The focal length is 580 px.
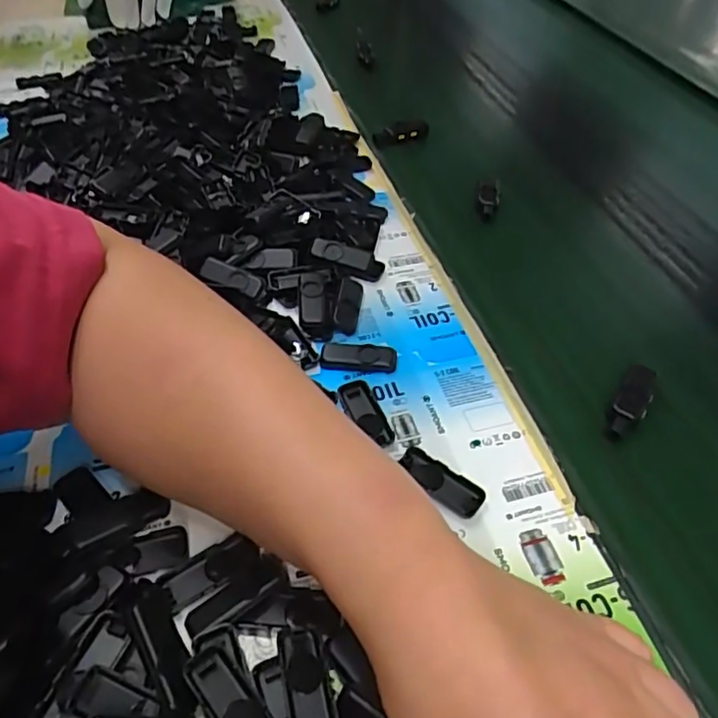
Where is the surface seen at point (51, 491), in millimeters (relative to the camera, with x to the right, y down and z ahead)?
(-152, 66, 289)

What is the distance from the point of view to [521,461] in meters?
0.308

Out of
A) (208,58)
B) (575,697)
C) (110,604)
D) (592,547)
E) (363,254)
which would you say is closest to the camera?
(575,697)

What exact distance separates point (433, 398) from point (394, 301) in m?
0.085

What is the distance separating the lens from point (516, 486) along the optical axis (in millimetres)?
297

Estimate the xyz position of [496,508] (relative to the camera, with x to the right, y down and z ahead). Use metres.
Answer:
(0.068, 0.074, 0.289)

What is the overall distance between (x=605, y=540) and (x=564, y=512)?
0.027 meters

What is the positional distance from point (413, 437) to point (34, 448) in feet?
0.667

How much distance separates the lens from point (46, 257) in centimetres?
21.9

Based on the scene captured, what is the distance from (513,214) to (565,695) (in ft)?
1.356

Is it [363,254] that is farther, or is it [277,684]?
[363,254]

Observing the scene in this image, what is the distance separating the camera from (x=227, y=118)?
0.519 m

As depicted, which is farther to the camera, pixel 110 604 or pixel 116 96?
pixel 116 96

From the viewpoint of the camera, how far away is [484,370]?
1.150 ft

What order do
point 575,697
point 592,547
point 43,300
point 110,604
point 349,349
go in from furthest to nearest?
point 349,349 → point 592,547 → point 110,604 → point 43,300 → point 575,697

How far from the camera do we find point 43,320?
21.8cm

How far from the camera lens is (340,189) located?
0.459m

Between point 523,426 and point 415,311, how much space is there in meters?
0.106

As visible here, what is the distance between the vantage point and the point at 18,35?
675mm

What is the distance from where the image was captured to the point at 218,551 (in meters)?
0.271

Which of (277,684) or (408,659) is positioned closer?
(408,659)

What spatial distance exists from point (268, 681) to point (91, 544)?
10.2cm

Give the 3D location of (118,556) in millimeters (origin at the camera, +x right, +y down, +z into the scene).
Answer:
(-112, 92, 270)
